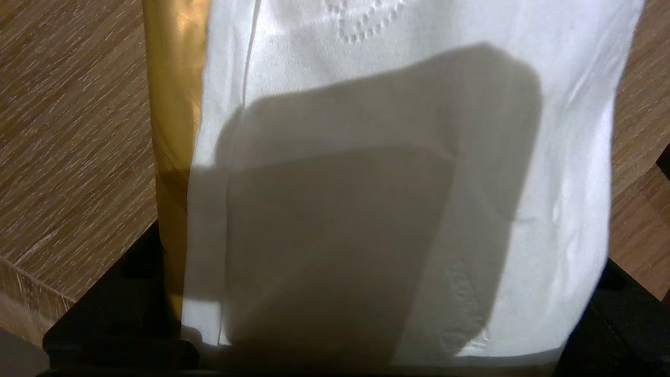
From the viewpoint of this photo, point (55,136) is 13 cm away.
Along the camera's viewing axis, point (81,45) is 13 cm out.
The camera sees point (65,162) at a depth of 13 cm.
